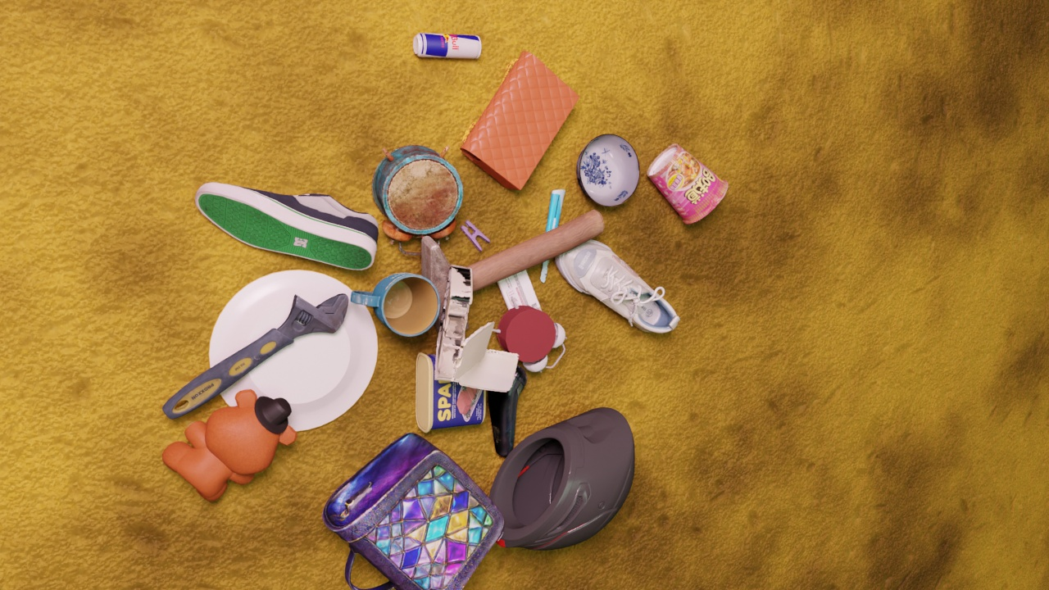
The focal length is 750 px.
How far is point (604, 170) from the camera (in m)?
1.187
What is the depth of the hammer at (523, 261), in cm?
112.7
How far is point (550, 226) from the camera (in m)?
1.192
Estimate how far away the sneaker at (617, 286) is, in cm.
122.3
